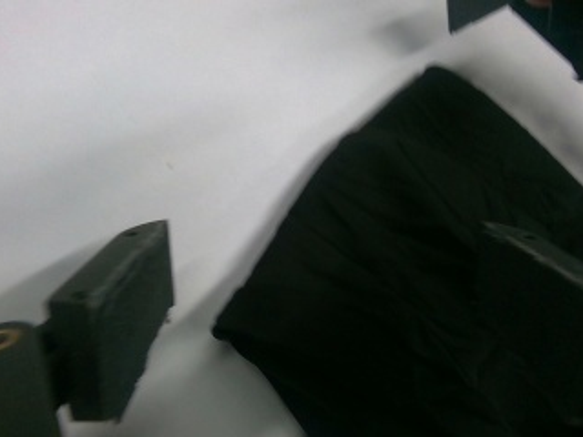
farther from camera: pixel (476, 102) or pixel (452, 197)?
Pixel (476, 102)
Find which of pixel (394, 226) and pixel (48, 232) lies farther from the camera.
Pixel (394, 226)
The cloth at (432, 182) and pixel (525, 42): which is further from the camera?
Pixel (525, 42)
